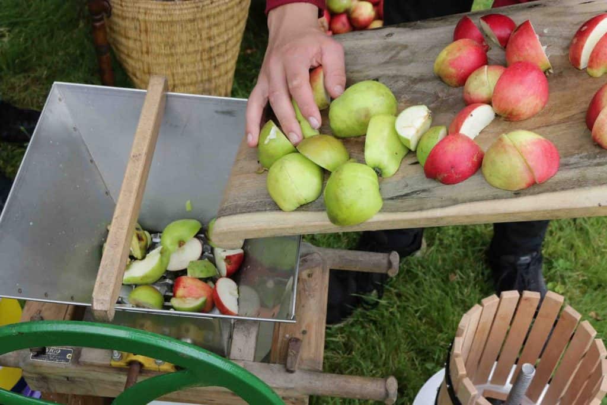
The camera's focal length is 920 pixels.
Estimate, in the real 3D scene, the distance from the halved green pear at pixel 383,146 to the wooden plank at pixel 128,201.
approximately 12.2 in
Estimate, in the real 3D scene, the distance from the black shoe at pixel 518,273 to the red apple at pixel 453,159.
approximately 26.7 in
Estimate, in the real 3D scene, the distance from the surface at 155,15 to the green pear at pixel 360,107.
approximately 30.6 in
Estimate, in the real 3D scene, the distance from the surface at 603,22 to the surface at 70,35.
approximately 54.3 in
